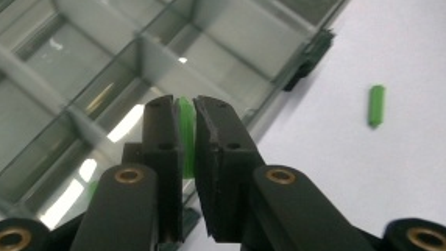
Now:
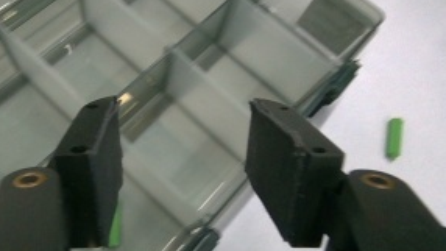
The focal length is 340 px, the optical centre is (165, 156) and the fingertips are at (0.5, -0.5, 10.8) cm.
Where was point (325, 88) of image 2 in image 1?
[298, 60]
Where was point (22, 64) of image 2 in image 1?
out of view
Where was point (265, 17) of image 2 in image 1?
out of view
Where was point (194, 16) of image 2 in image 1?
out of view
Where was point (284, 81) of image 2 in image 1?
[261, 57]
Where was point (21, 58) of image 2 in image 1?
out of view
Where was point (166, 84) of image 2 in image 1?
[141, 69]
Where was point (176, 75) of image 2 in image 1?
[150, 59]
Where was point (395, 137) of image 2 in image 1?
[377, 105]
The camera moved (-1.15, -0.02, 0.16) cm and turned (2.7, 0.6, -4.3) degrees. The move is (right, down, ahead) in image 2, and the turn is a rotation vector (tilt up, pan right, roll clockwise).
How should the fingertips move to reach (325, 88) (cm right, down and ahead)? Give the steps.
Match in image 1: (298, 60)
Lens distortion: small
Without the rotation = (298, 60) rotated by (-2.7, -0.6, 4.3) degrees = (299, 87)
Shift in x = 299 − 325 = -26 px
Pixels from centre = 299 − 165 = 134 px
Depth = (focal length × move right − pixels from centre × move ahead) ÷ shift = (340 × (-1.15) − 134 × 0.16) ÷ (-26) = (-391 − 21.44) ÷ (-26) = -412.44 ÷ (-26) = 15.9 cm
Right of the camera = (x − centre x) × depth ÷ focal length = (325 − 165) × 15.9 ÷ 340 = 7.5 cm
Down from the camera = (y − centre y) × depth ÷ focal length = (88 − 156) × 15.9 ÷ 340 = -3.2 cm
From the fingertips = (right, down, depth) − fingertips = (7.5, -3.2, 15.9) − (0.5, -0.5, 10.8) = (7.0, -2.7, 5.1) cm
Is that point where the fingertips would close? no
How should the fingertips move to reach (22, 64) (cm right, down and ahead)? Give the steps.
Match in image 1: out of view, so can't triangulate
Depth ≈ 16.8 cm
Right of the camera = (x − centre x) × depth ÷ focal length = (22 − 165) × 16.8 ÷ 340 = -7.1 cm
Down from the camera = (y − centre y) × depth ÷ focal length = (64 − 156) × 16.8 ÷ 340 = -4.5 cm
From the fingertips = (right, down, depth) − fingertips = (-7.1, -4.5, 16.8) − (0.5, -0.5, 10.8) = (-7.6, -4.0, 6.0) cm
Is that point where the fingertips would close? no
